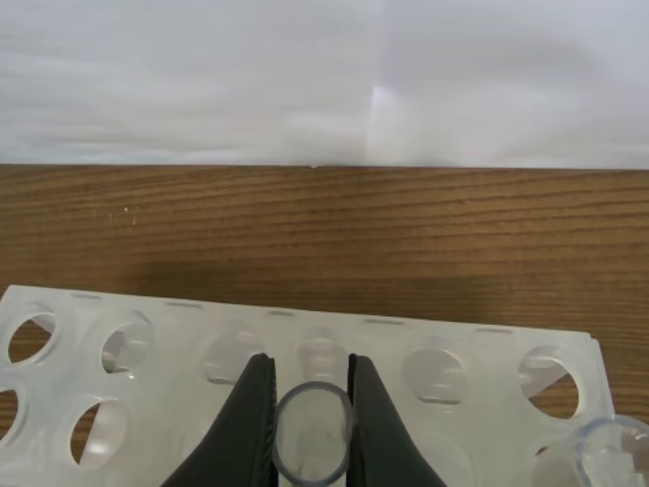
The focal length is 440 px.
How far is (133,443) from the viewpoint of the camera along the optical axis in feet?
0.37

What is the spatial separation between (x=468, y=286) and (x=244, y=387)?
178 millimetres

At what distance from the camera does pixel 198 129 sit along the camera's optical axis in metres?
0.26

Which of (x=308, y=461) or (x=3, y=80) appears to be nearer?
(x=308, y=461)

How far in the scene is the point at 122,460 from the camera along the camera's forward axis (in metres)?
0.11

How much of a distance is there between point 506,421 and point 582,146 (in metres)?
0.21

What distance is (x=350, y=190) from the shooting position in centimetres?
27.3

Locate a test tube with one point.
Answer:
(313, 436)

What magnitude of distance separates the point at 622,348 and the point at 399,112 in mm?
164

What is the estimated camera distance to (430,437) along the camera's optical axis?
110 mm

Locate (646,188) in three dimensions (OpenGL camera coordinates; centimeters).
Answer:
(19.4, 3.3, -26.8)

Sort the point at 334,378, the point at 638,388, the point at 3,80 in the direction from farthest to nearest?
the point at 3,80
the point at 638,388
the point at 334,378

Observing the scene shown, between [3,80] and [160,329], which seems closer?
[160,329]

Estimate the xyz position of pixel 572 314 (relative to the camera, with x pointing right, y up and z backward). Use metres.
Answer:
(0.126, -0.036, -0.226)

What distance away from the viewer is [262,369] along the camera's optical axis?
9.1cm

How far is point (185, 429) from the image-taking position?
113mm

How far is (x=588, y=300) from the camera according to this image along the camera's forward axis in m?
0.23

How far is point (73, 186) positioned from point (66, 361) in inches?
7.74
